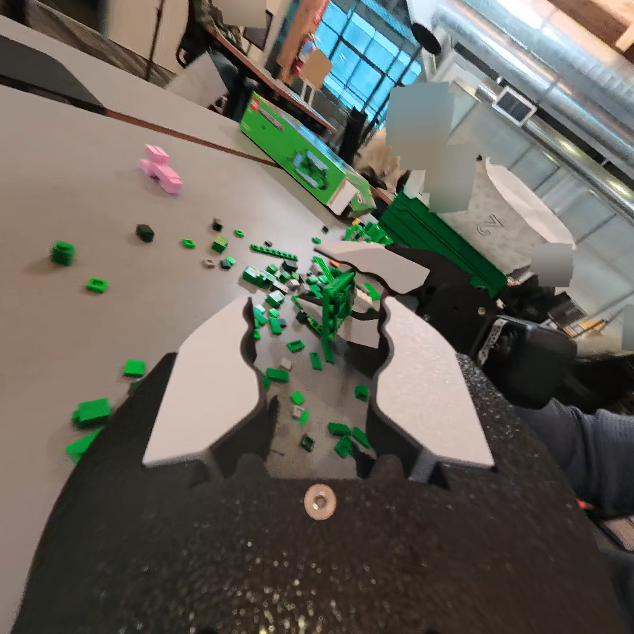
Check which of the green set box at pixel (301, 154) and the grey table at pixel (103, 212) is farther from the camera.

the green set box

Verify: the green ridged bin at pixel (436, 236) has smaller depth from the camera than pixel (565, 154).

yes

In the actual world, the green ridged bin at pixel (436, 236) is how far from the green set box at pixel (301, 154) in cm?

32.8 centimetres

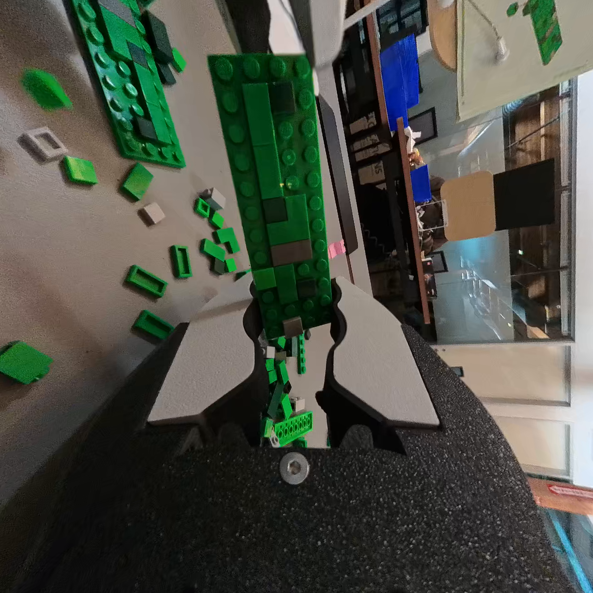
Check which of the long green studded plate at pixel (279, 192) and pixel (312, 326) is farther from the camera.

pixel (312, 326)

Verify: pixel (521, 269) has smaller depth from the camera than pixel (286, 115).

no

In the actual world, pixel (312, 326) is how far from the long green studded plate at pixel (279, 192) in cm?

5.7 centimetres

